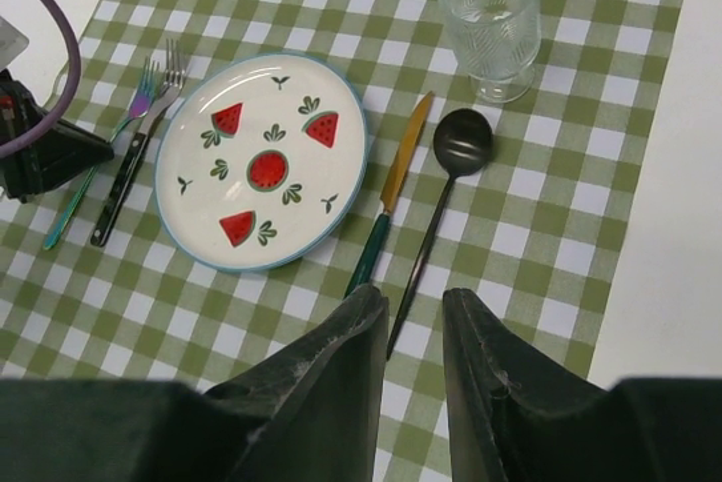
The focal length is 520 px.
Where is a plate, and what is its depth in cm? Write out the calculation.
Position in the image: (261, 160)
Edges: (178, 245), (343, 79)
Span in the image = √((343 − 178)² + (245 − 79)²) = 234 px
True span ≈ 20.5 cm
Distance = focal length × true span / span in the image = 520 × 20.5 / 234 = 45.6 cm
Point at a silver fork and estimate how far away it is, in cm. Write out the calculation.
Position in the image: (176, 61)
Edges: (104, 244), (180, 51)
Span in the image = √((180 − 104)² + (244 − 51)²) = 207 px
True span ≈ 20.9 cm
Distance = focal length × true span / span in the image = 520 × 20.9 / 207 = 52.5 cm
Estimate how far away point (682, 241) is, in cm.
37.9
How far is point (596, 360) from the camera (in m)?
0.370
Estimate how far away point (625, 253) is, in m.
0.385
